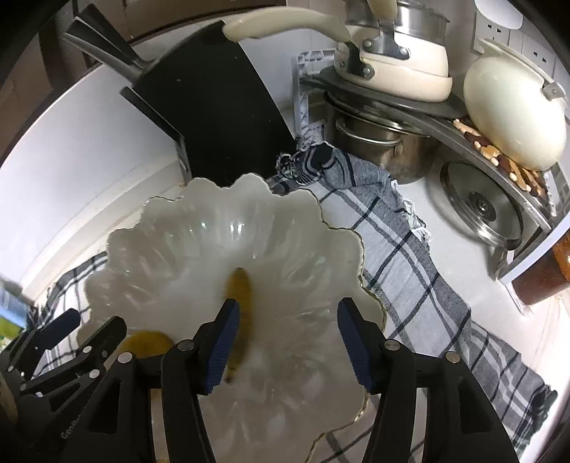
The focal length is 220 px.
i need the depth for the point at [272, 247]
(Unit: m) approximately 0.222 metres
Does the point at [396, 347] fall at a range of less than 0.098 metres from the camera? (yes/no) yes
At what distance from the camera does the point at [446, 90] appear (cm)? approximately 17.4 centimetres
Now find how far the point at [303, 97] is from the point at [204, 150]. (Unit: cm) approximately 18.8 centimetres
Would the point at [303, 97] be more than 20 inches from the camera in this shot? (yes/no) no
